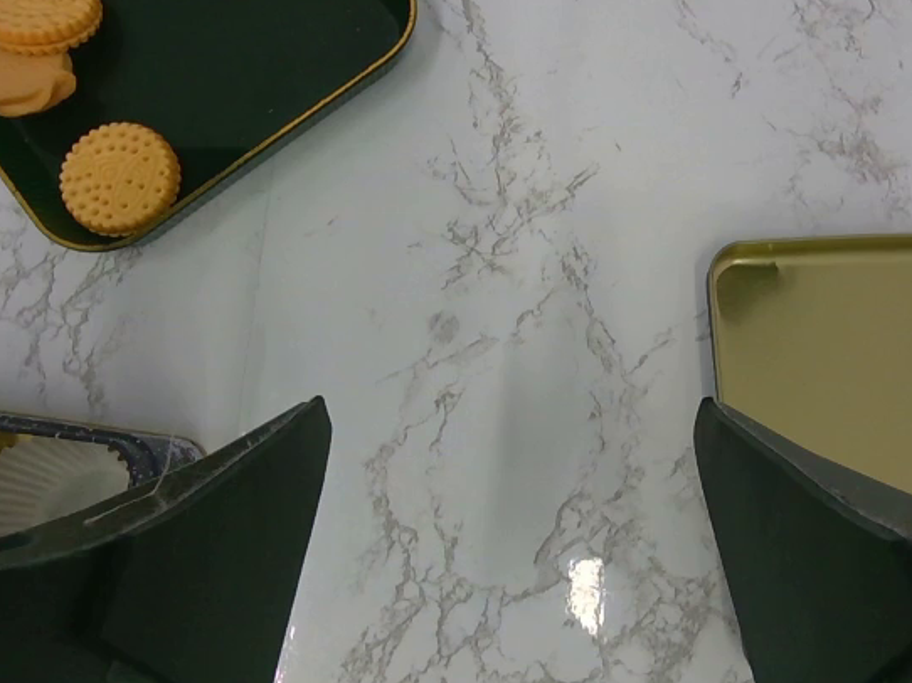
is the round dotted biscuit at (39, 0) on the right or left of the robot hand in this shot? Left.
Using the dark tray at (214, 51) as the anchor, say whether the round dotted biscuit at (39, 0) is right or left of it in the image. Left.
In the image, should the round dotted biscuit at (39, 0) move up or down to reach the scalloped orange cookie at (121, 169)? Down.
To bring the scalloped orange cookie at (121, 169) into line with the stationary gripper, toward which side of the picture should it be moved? Right.
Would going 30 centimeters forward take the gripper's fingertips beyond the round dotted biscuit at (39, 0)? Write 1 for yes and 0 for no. 1
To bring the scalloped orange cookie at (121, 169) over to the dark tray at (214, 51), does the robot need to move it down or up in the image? Up.
